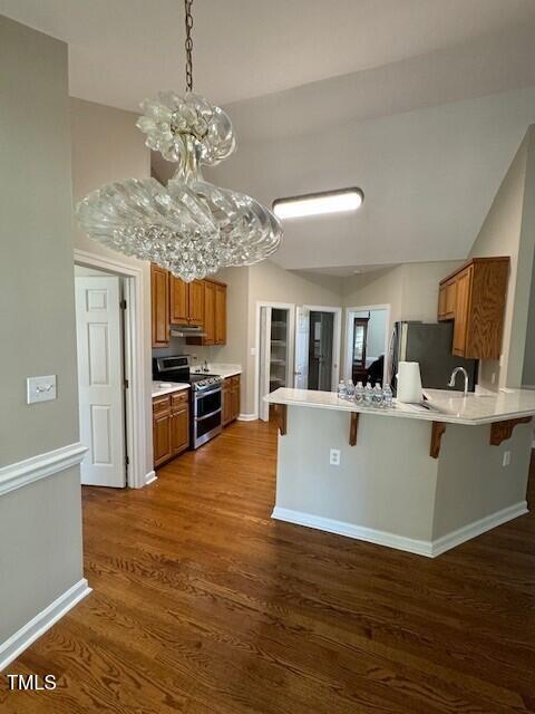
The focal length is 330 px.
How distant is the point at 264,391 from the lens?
5590 millimetres

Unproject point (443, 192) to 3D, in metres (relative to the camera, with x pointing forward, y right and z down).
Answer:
(3.56, 1.92, -1.80)

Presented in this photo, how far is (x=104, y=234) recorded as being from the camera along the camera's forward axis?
155cm

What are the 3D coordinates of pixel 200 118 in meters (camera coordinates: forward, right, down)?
(1.30, -0.27, -0.95)

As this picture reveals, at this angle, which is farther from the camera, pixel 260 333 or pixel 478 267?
pixel 260 333

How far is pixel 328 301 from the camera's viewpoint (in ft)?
20.4

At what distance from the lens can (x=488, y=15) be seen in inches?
58.5

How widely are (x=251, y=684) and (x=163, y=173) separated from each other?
4.63 m

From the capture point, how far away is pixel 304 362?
6059 millimetres

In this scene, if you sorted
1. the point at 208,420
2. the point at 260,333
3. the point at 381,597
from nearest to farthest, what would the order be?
the point at 381,597 → the point at 208,420 → the point at 260,333

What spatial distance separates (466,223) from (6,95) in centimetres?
429

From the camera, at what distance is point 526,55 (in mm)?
2137

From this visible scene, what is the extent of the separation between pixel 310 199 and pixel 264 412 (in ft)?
11.2

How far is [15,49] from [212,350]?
171 inches

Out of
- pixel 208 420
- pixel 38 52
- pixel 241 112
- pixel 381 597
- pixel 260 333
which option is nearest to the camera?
pixel 38 52

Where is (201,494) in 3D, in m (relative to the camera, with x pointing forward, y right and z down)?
(3.02, -0.61, 1.28)

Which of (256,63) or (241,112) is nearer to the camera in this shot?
(256,63)

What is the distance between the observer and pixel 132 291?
288 cm

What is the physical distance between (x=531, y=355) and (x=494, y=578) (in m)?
3.28

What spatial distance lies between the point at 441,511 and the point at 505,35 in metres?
3.00

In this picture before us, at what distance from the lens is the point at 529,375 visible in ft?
13.8

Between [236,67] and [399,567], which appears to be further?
[399,567]

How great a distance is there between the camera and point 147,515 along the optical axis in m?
2.67
